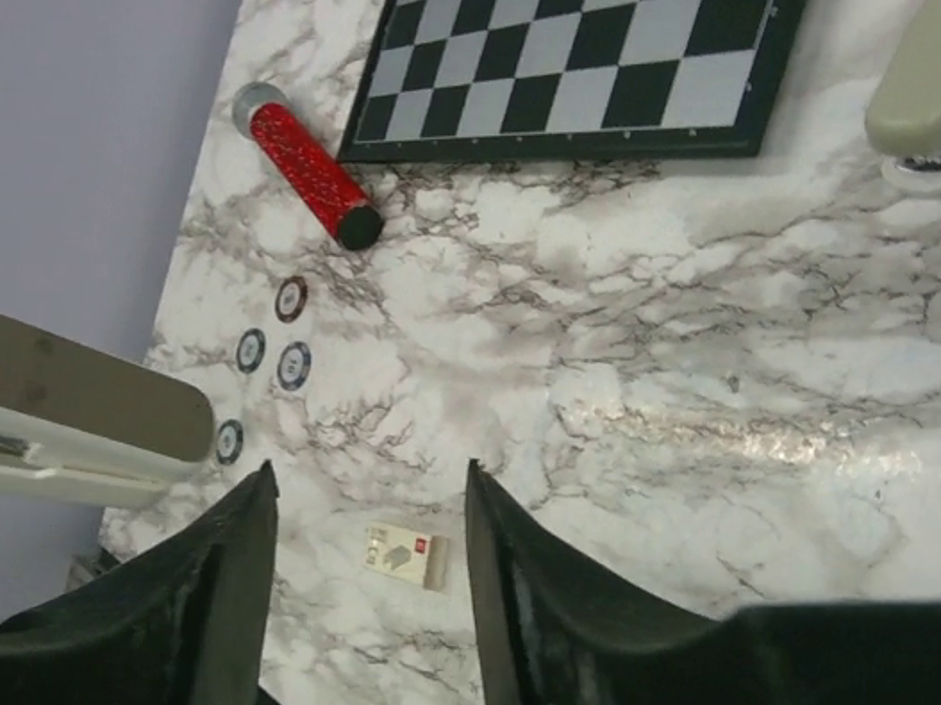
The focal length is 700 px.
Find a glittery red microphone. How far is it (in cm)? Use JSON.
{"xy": [265, 120], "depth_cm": 58.7}
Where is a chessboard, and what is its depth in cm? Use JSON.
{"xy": [499, 61], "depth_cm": 43.2}
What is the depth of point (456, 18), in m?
0.469
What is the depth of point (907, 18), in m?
0.295
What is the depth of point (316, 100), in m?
0.610
